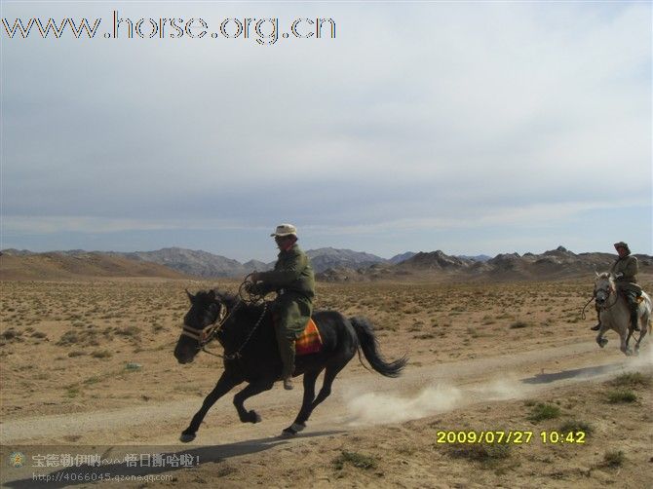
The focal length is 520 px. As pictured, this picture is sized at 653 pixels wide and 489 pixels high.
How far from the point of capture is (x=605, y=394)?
9023 mm

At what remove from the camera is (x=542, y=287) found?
217ft

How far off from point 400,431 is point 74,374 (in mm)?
11432

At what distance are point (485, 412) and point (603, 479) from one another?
2590 millimetres

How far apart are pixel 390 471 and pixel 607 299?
893 centimetres

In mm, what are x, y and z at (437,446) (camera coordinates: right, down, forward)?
(1455, 2661, 6848)

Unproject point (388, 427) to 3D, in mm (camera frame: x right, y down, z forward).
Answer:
(927, 2736, 7793)

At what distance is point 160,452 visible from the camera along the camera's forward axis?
689cm

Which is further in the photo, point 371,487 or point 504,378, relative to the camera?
point 504,378

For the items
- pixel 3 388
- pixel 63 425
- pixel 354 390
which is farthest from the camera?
pixel 3 388

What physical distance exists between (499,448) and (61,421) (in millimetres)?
7462

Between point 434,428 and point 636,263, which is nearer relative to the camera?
point 434,428

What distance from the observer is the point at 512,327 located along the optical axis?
23500 millimetres

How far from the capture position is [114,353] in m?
19.4

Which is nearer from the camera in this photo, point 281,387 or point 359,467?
point 359,467

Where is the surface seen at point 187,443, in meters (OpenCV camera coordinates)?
(-1.98, 2.84, 7.41)

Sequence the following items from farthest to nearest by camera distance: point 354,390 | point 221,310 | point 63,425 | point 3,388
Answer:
point 3,388 > point 354,390 > point 63,425 > point 221,310

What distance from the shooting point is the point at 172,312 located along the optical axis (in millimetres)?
35906

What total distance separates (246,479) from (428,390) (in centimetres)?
559

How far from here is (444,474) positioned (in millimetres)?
6047

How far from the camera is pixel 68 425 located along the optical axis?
9.02 m

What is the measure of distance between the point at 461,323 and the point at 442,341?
6581mm

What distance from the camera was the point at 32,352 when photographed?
63.9 ft
